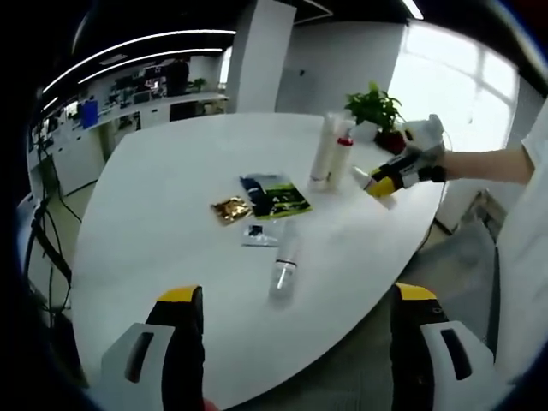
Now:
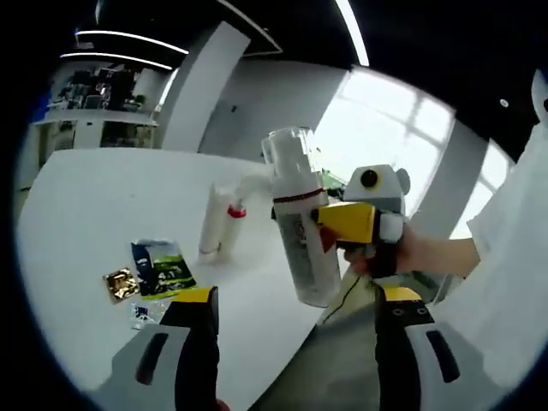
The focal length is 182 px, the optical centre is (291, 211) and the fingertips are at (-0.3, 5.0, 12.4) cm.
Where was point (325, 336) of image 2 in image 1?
[427, 257]
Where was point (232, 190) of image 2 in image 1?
[341, 120]
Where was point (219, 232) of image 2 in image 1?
[330, 160]
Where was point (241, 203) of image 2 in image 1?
[348, 133]
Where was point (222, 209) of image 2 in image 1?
[332, 138]
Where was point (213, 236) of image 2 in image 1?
[325, 163]
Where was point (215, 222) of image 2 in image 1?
[326, 150]
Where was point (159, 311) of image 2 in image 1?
[275, 228]
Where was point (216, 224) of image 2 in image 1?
[327, 152]
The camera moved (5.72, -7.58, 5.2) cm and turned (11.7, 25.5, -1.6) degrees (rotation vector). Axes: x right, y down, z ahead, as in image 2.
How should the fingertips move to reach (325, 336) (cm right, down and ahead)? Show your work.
Same point in image 1: (427, 257)
Lens distortion: too large to triangulate
Estimated depth ≈ 28.9 cm
Right of the camera ≈ 6.7 cm
Down from the camera ≈ 24.4 cm
Offset = (right, down, depth) - fingertips = (6.7, 24.4, 28.9) - (-0.3, 5.0, 12.4) = (7.0, 19.4, 16.5) cm
Between the fingers? no
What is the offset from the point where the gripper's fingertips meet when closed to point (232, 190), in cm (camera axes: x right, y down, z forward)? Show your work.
Same point in image 1: (341, 120)
Lens distortion: too large to triangulate
Estimated depth ≈ 32.9 cm
Right of the camera ≈ -11.1 cm
Down from the camera ≈ -3.9 cm
Offset = (right, down, depth) - fingertips = (-11.1, -3.9, 32.9) - (-0.3, 5.0, 12.4) = (-10.8, -8.9, 20.5) cm
Between the fingers? no
